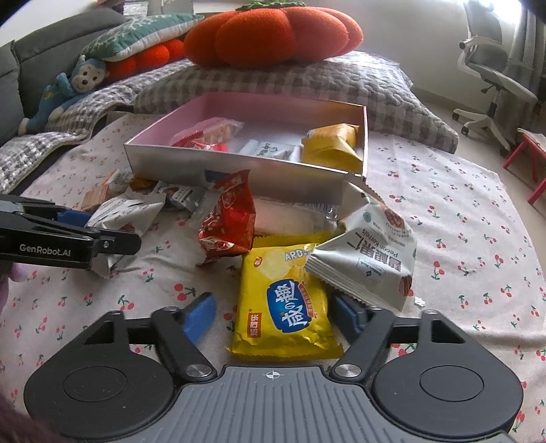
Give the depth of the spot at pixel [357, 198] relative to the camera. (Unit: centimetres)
17.3 centimetres

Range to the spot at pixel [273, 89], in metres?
0.376 metres

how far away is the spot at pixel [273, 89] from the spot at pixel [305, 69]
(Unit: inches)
2.9 inches

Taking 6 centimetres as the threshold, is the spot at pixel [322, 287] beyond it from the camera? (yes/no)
yes

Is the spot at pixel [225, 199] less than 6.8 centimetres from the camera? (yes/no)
no

